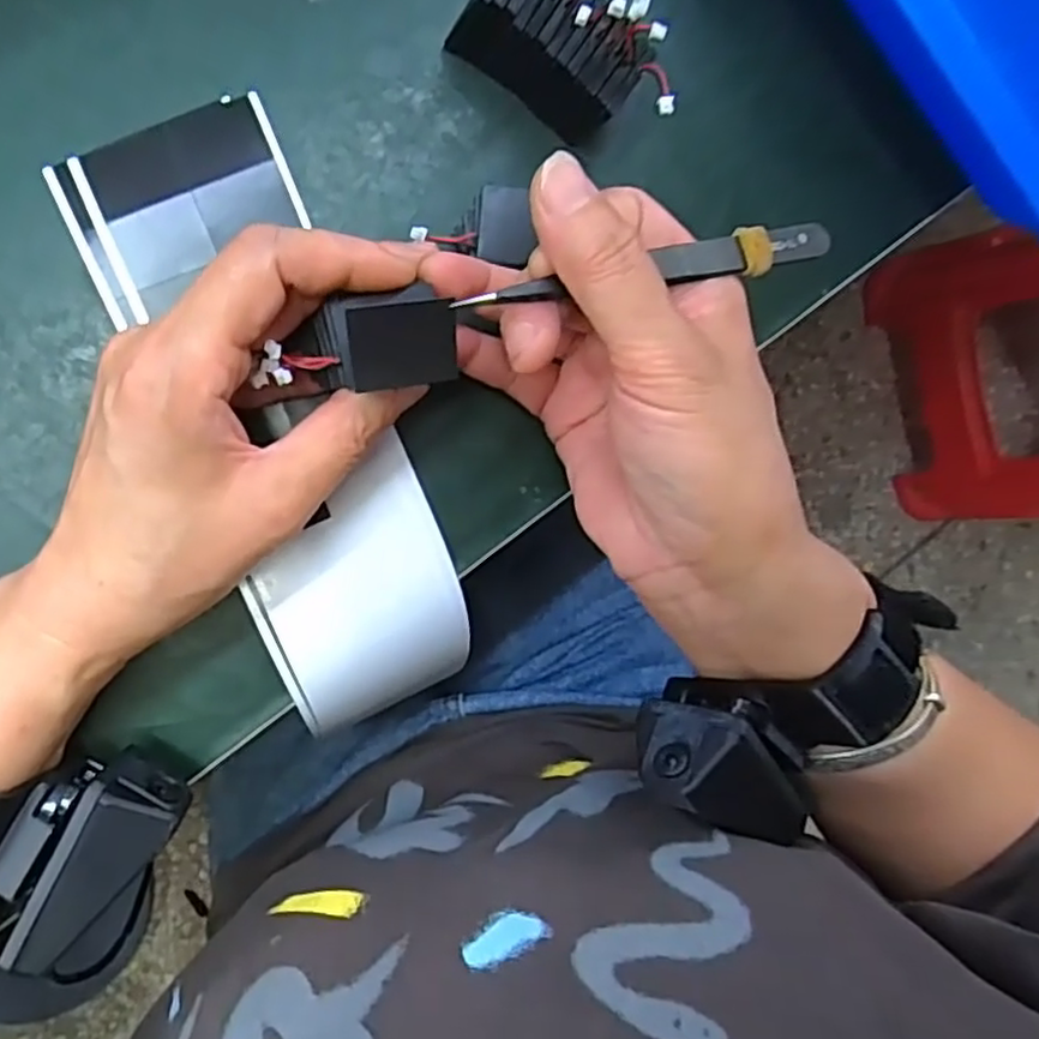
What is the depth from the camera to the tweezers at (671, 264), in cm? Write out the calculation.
Edges: (455, 300), (823, 255)
Real size parallel to the image plane: about 10.7 cm
Size in pixels = sqrt((823 - 455)^2 + (300 - 255)^2) = 371 px
Focal length: about 800 px
Distance from the camera = focal length * real size / size in pixels = 800 * 10.7 / 371 = 23.1 cm
